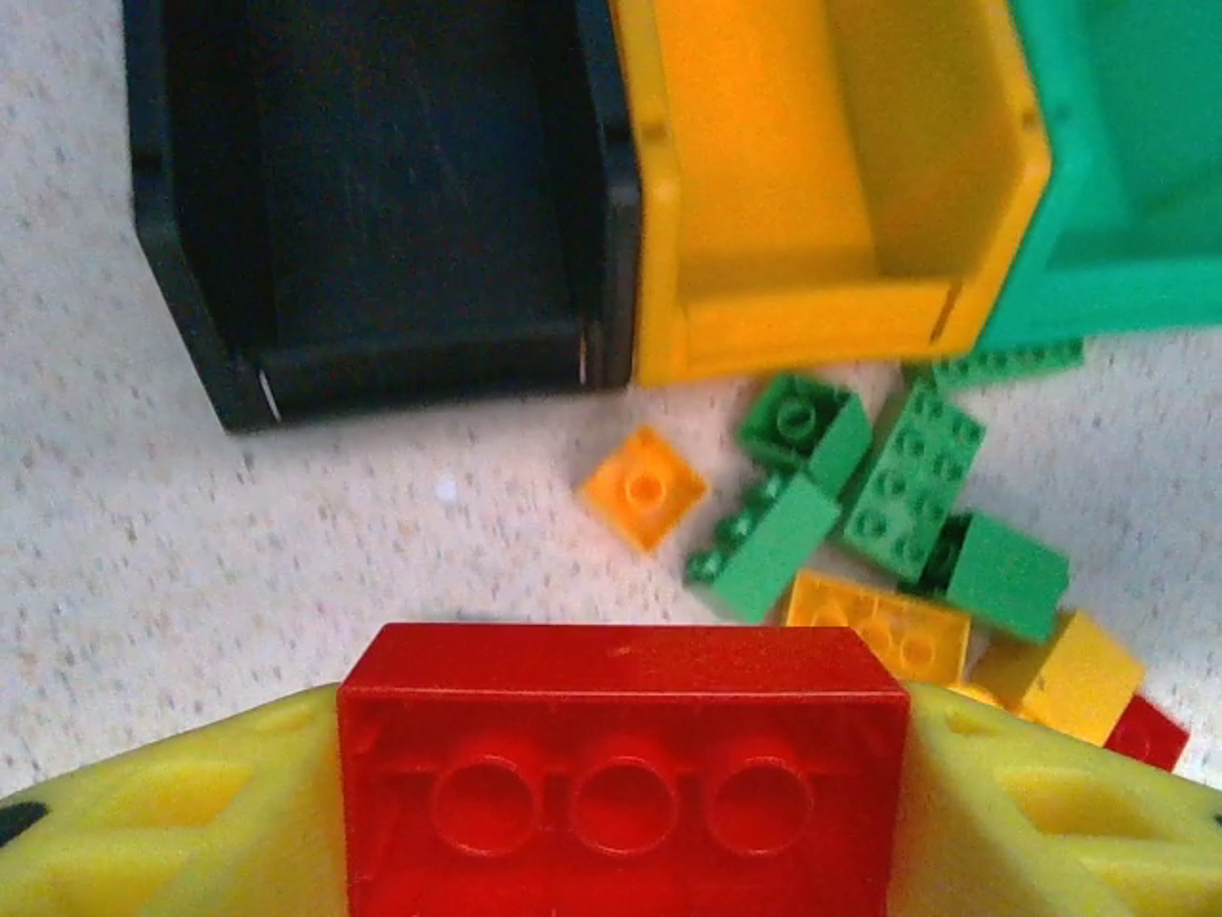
How long is the green lego at (x=766, y=543) at its longest point? ~5.0 centimeters
What gripper opening do I need for the green brick at (x=808, y=425)? ~4.2 centimeters
What's nearer the camera in this picture, the red lego at (x=541, y=772) or the green lego at (x=766, y=543)? The red lego
Find the depth of the green brick at (x=808, y=425). ~24.9 centimeters
What width must the gripper clear to close on the green lego at (x=766, y=543)? ~2.7 centimeters
